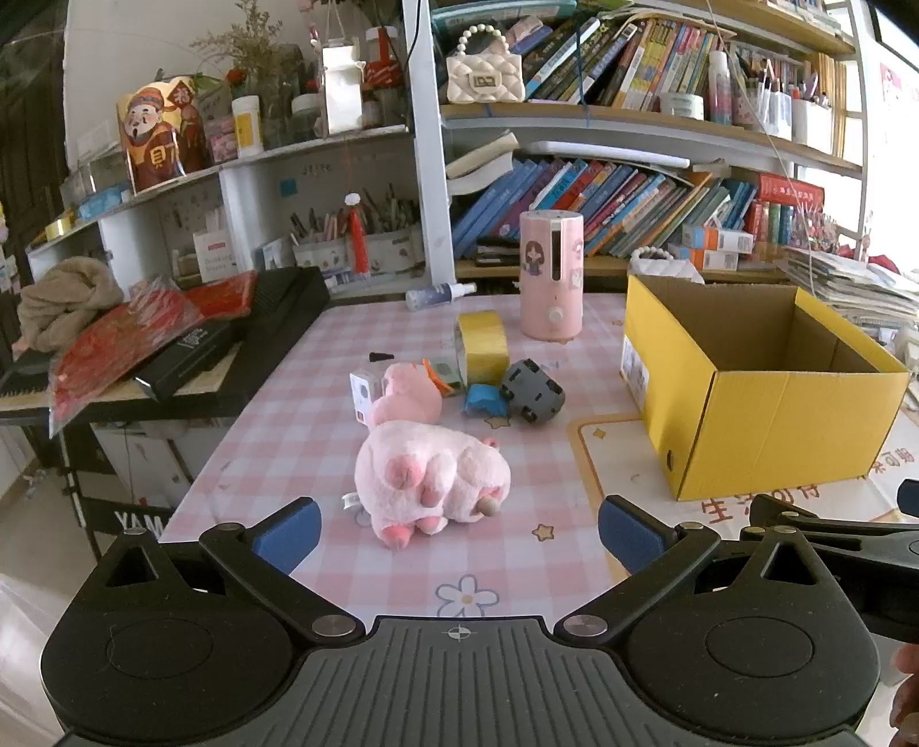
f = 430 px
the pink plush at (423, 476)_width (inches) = 2.8
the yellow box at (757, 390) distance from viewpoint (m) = 0.247
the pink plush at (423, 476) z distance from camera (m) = 0.265
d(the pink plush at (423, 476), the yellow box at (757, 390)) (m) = 0.236
